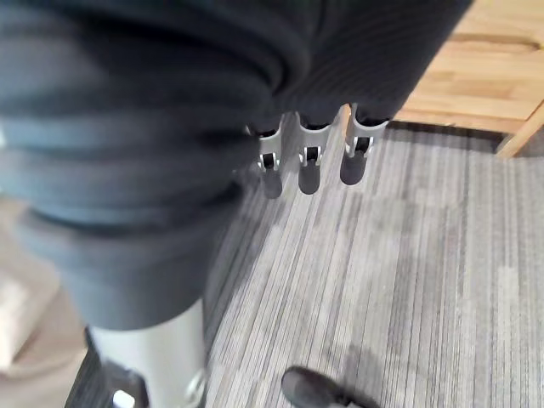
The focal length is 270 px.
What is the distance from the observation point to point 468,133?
0.744m

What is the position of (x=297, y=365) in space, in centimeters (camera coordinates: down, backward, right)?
(32.6, -59.0, 8.3)

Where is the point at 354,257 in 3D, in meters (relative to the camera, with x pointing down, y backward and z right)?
(0.099, -0.663, 0.234)

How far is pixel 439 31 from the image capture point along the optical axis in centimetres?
6.7

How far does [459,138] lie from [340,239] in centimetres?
44.2

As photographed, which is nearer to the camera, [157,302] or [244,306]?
[157,302]

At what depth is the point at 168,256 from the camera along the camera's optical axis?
0.062m

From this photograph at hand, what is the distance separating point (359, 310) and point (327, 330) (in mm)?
85

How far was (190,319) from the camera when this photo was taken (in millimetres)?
79

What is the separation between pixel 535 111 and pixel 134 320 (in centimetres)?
88.3

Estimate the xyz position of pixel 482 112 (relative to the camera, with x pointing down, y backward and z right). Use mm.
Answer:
(-257, -661, 550)

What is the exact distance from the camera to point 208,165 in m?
0.059

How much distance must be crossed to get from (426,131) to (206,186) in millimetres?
890

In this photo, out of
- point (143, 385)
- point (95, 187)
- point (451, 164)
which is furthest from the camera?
point (451, 164)

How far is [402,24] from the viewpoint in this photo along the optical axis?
0.208 ft

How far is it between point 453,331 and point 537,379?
164mm

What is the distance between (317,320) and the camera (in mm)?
610

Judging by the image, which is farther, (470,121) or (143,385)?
(470,121)

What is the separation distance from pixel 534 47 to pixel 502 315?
0.525m

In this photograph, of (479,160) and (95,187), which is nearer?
(95,187)

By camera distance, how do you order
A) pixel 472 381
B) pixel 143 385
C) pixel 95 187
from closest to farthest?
pixel 95 187
pixel 143 385
pixel 472 381

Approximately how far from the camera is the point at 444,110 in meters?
0.696

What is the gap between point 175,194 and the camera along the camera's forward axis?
5.7 cm
